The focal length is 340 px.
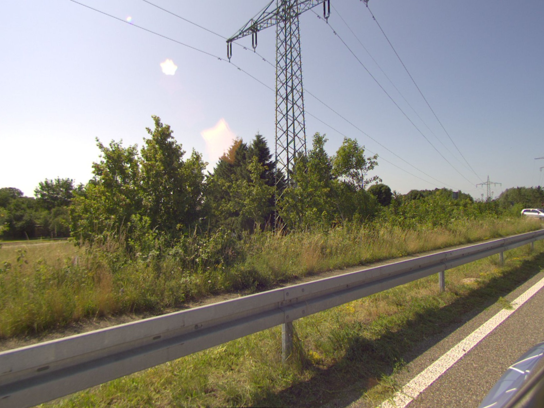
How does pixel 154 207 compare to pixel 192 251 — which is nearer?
pixel 192 251

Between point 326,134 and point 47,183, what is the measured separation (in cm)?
7411

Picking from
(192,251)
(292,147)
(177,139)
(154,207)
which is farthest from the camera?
(292,147)

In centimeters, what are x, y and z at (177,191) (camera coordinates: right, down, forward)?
(-285, -36, 1002)

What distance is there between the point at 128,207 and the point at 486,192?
41069 millimetres

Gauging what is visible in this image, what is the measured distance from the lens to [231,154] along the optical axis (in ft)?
177

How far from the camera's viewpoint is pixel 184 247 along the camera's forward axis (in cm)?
733

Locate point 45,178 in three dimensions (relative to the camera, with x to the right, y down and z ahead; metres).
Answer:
(-52.10, -5.68, 74.02)

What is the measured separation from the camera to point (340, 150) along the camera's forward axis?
81.0 feet

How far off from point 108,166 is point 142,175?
101 cm

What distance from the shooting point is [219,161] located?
64.6 m

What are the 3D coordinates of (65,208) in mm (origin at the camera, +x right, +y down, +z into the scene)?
(-5460, 117, 8570)

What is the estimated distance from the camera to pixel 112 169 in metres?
8.81

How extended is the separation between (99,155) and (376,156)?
1919 cm

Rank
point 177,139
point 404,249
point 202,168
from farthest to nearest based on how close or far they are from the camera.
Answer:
point 404,249 → point 202,168 → point 177,139

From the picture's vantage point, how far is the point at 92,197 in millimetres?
9055

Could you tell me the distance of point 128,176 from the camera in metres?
9.49

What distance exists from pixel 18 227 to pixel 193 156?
252ft

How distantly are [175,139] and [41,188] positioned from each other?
80.5m

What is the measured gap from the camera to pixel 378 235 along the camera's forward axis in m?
13.2

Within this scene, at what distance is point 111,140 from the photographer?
9.48 meters

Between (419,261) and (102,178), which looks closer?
(102,178)

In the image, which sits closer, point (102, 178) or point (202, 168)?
point (102, 178)
